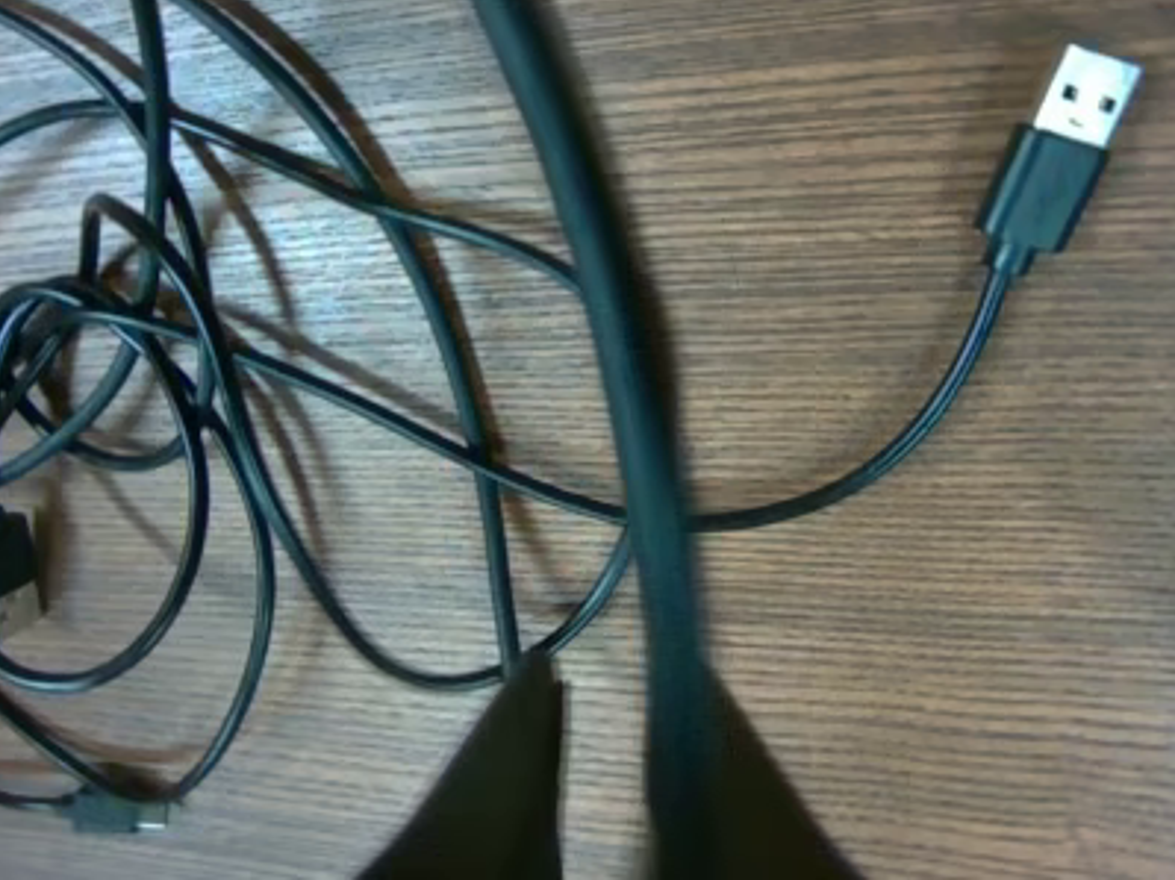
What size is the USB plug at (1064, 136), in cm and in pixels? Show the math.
Physical size ≈ 3.4 cm
Edge pixels: (998, 270), (1105, 56)
Size in pixels = √((1105 − 998)² + (270 − 56)²) = 239 px
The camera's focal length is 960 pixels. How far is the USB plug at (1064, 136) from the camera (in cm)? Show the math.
Distance = focal length × physical size / size in pixels = 960 × 3.4 / 239 = 13.7 cm
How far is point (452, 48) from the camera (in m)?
0.173
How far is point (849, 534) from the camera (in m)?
0.170
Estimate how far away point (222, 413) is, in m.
0.199
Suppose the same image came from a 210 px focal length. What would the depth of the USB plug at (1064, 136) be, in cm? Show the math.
Distance = focal length × physical size / size in pixels = 210 × 3.4 / 239 = 3.0 cm
